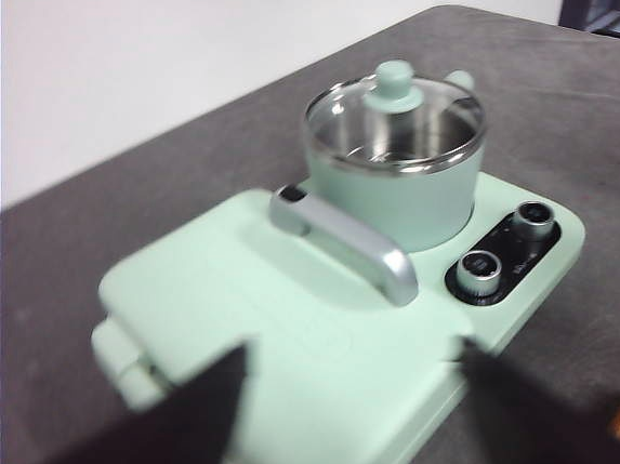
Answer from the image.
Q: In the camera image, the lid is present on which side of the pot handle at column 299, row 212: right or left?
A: right
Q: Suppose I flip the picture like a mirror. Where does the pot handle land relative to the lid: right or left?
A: right
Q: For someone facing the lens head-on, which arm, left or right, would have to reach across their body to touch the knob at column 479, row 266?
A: right
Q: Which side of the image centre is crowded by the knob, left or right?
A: right
